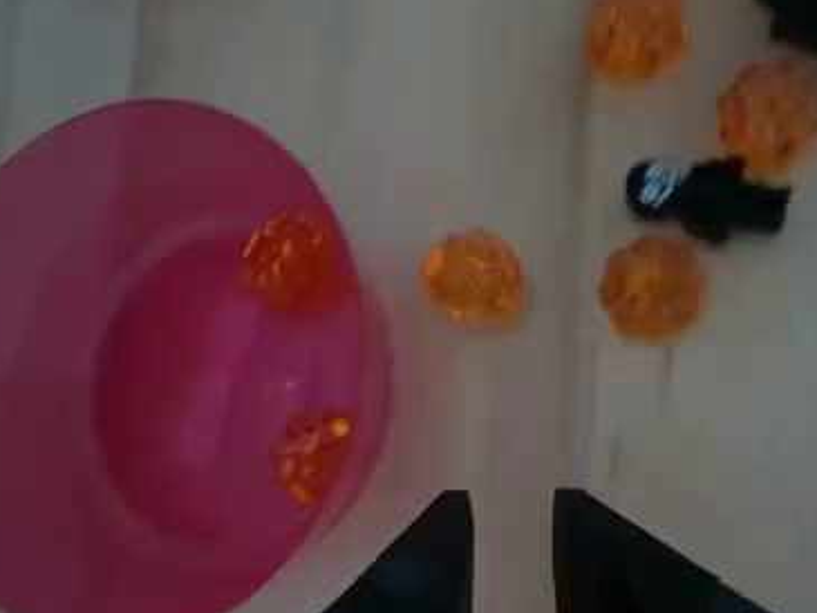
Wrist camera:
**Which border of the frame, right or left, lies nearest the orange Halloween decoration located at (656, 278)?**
Right.

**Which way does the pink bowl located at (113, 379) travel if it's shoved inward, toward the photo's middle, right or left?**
Right.

